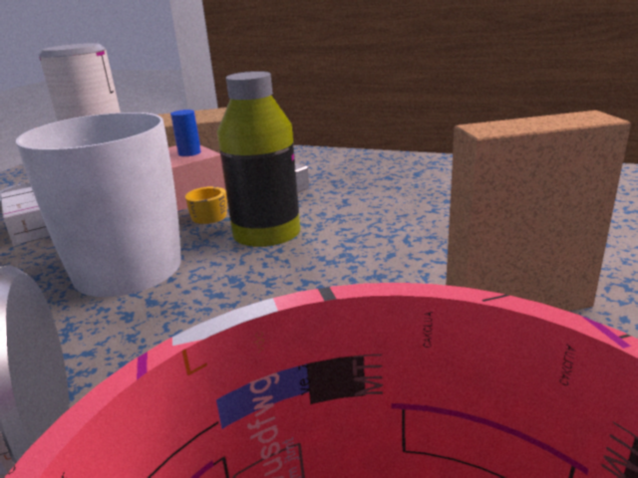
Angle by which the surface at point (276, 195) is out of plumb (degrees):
0
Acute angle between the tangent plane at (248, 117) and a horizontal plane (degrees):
60
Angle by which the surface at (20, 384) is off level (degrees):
90
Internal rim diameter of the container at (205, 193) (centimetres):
2.5
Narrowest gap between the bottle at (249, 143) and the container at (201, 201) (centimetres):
1.9
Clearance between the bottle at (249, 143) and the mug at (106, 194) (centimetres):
3.6
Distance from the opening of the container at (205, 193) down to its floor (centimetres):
1.6
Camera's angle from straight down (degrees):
64
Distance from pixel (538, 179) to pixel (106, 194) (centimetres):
23.2
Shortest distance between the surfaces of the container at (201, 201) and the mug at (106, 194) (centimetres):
3.7
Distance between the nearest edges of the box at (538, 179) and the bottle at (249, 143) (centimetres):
13.2
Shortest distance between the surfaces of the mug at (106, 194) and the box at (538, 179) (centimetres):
17.4
